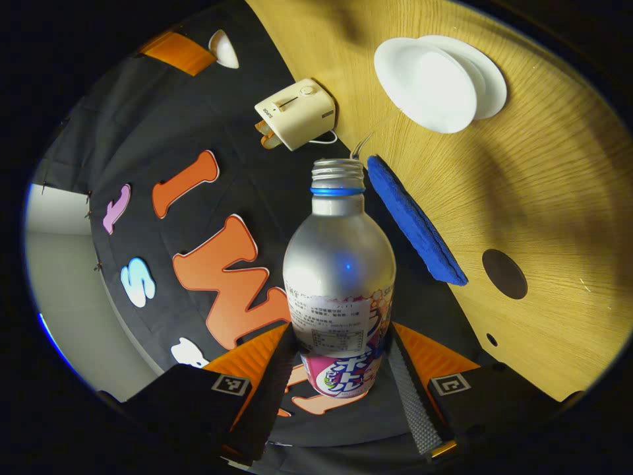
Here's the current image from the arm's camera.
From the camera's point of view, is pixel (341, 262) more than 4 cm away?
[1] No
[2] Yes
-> [2] Yes
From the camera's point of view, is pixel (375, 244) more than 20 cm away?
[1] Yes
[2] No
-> [2] No
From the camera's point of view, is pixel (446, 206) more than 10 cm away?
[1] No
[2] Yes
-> [2] Yes
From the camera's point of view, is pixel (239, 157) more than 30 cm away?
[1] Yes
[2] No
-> [1] Yes
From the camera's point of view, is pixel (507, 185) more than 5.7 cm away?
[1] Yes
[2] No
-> [1] Yes
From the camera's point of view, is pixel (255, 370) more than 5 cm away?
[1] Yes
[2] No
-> [1] Yes
